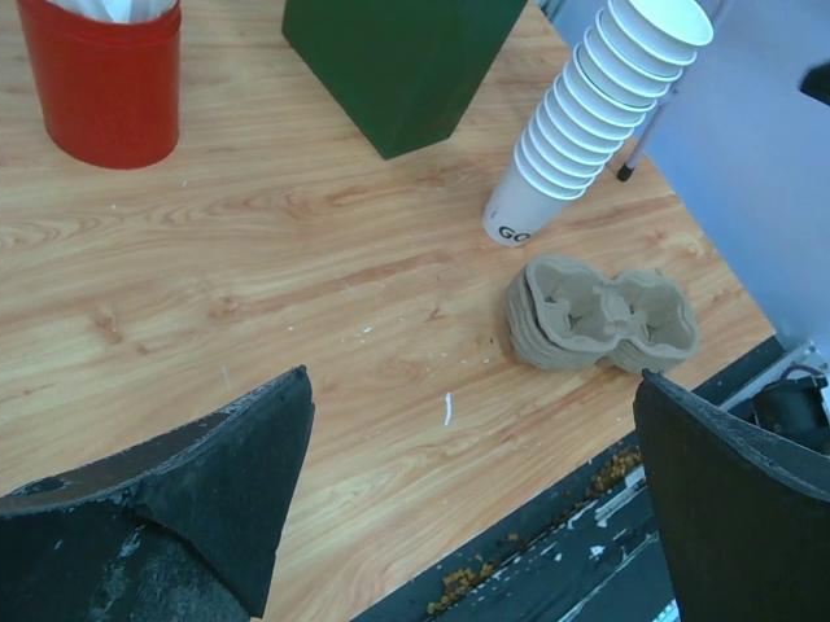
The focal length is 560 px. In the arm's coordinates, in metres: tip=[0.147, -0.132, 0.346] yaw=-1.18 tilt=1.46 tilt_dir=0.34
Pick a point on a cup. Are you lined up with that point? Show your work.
Cup: pixel (103, 64)
Going straight down, the gripper lands at: (285, 563)
Gap right in the image ≈ -0.207 m
Gap up in the image ≈ 0.310 m
Image right, in the arm's axes = (cos(yaw), sin(yaw)) = (cos(-1.18), sin(-1.18)) = (0.381, -0.925)
Image up, in the arm's axes = (-sin(yaw), cos(yaw)) = (0.925, 0.381)
Move = gap right × image right + gap up × image up = -0.207 × (0.381, -0.925) + 0.310 × (0.925, 0.381) = (0.208, 0.310) m
Goal = tip + move = (0.147, -0.132) + (0.208, 0.310) = (0.355, 0.178) m
Length of the move = √(0.208² + 0.310²) = 0.373 m
Lined up (within 0.02 m)? 0.373 ≥ 0.02, so no
